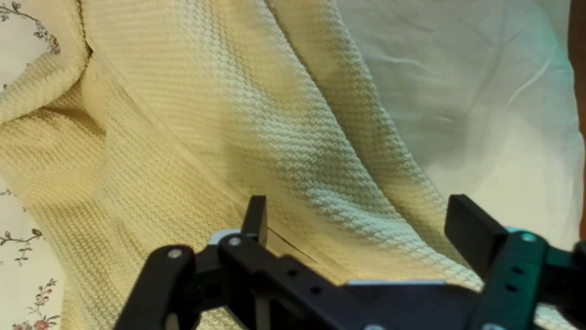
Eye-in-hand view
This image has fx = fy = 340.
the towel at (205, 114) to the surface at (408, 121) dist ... 5.1 inches.
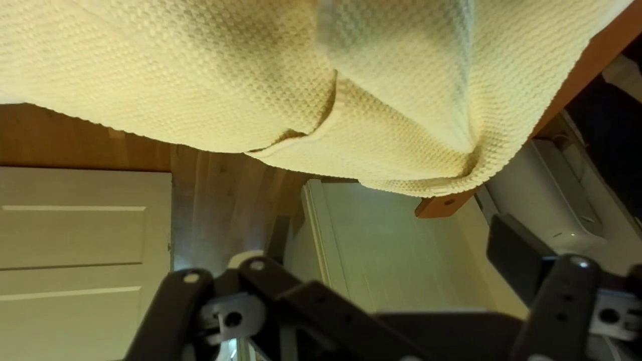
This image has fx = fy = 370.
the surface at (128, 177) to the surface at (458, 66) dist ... 71.4 inches.
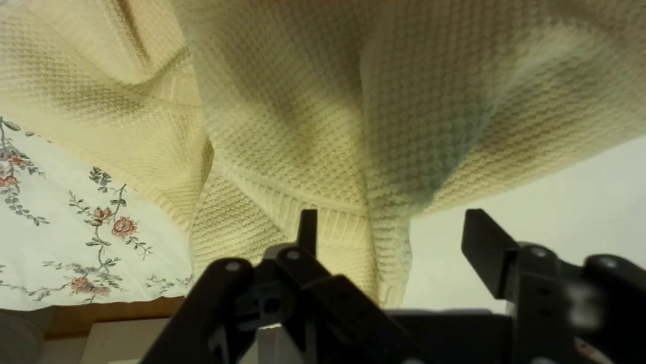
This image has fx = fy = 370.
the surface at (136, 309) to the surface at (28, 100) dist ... 66.1 inches.
